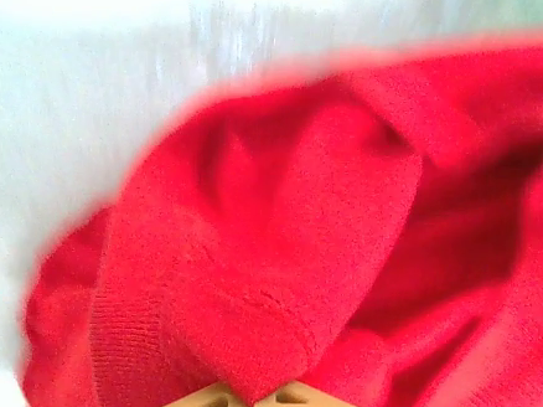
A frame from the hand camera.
If you stretched a string from pixel (187,403) straight to pixel (102,369), how long would it be? A rough figure will do. Answer: around 28mm
Say which is more distant from the camera: pixel (205,274) or pixel (104,94). Answer: pixel (104,94)
Which is farther from the spot the photo was taken from, pixel (102,369) or pixel (42,344)? Answer: pixel (42,344)
